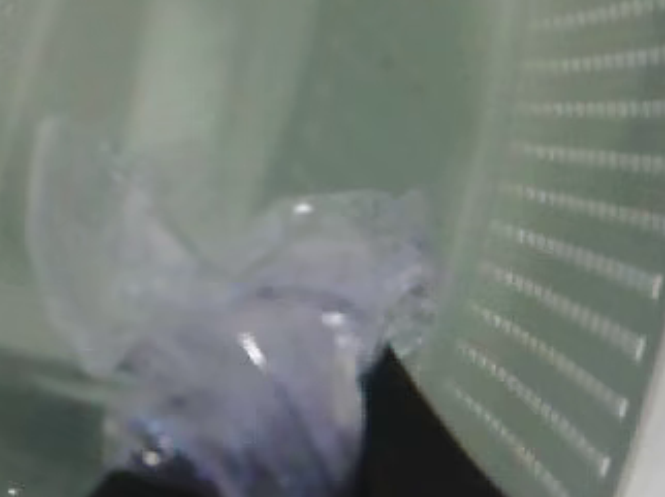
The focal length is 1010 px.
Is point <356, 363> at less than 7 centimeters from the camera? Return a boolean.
false

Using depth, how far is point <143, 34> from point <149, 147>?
about 3 centimeters

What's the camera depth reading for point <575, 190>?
about 23 centimeters

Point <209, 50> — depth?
about 26 centimeters

